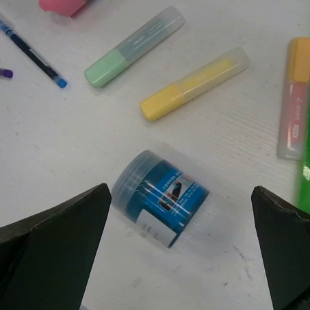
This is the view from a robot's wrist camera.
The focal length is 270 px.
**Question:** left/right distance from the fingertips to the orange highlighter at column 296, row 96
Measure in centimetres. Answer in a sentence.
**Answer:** The sideways correction needed to align the end effector with the orange highlighter at column 296, row 96 is 10.5 centimetres right.

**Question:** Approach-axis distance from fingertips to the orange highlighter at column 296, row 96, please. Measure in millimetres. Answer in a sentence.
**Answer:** The forward offset of the orange highlighter at column 296, row 96 from the gripper's fingertips along the gripper's pointing direction is 128 millimetres.

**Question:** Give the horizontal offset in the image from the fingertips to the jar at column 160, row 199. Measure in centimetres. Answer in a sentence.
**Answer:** Lining my fingers up with the jar at column 160, row 199 takes a sideways move of 1.9 centimetres left.

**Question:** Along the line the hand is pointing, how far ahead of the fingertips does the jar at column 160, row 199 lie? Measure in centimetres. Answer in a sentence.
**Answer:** Depth-wise, along the approach, the jar at column 160, row 199 lies in front of the fingers by 3.5 centimetres.

